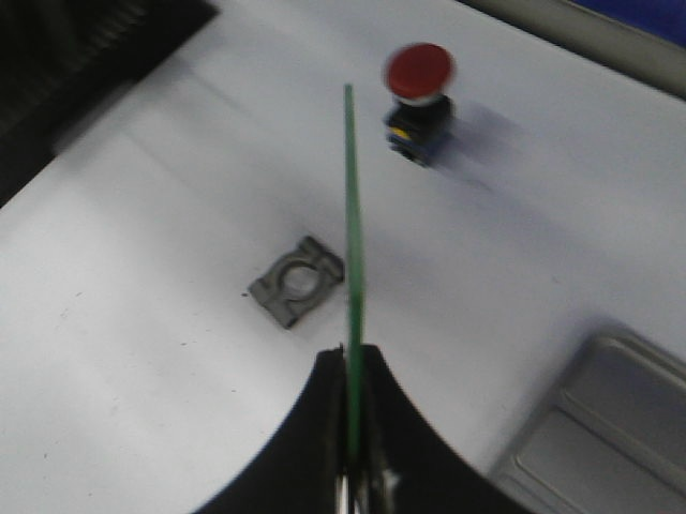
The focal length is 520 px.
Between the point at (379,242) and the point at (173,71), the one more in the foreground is the point at (379,242).
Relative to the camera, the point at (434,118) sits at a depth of 32.9 cm.
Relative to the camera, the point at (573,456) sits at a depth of 26.9 cm.
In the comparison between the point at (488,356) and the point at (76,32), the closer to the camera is the point at (488,356).
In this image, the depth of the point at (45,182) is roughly 42.1 cm.
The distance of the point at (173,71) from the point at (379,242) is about 24.3 cm.
